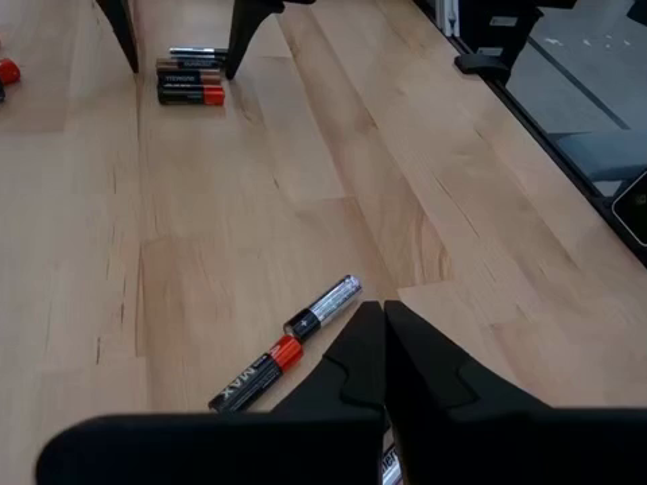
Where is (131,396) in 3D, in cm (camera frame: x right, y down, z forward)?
(-8.5, 6.9, 19.8)

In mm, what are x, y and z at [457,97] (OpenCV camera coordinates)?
(130, -141, 418)

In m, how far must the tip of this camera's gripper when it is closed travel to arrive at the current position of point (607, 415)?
0.075

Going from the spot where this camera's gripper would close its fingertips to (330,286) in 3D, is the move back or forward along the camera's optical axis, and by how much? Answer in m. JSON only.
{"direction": "forward", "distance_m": 0.143}

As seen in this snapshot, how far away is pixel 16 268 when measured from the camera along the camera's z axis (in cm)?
23.1

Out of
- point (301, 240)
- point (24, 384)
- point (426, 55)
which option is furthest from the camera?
point (426, 55)

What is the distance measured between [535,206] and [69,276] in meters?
0.313

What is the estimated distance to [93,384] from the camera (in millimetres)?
199

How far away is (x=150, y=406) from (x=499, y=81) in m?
0.442

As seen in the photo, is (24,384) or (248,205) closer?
(24,384)

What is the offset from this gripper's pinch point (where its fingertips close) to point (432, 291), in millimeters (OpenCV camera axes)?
(50, 10, 151)

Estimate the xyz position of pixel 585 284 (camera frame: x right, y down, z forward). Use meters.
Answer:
(0.176, 0.028, 0.282)

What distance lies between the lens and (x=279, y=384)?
21.0cm

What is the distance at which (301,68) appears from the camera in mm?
407

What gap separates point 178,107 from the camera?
341 millimetres

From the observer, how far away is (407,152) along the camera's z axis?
0.346 metres

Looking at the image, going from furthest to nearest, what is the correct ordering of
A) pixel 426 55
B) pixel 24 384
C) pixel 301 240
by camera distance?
1. pixel 426 55
2. pixel 301 240
3. pixel 24 384

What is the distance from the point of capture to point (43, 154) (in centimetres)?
28.7

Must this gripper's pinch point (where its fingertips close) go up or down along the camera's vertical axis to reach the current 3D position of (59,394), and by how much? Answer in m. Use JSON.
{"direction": "down", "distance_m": 0.046}

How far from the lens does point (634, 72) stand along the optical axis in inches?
103.94

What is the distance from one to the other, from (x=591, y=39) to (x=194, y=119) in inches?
135.38

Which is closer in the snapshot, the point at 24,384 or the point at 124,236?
the point at 24,384

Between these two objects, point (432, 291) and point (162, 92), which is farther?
point (162, 92)

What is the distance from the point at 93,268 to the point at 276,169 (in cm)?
13.3

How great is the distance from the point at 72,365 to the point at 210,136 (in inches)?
7.20

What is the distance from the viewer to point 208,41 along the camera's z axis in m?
0.411

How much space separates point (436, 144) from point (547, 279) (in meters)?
0.143
